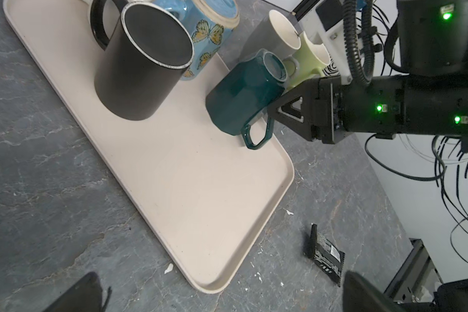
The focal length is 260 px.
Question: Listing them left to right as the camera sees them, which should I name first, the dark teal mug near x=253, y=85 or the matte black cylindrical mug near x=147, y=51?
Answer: the matte black cylindrical mug

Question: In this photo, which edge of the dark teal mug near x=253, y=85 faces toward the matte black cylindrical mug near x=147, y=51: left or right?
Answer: left

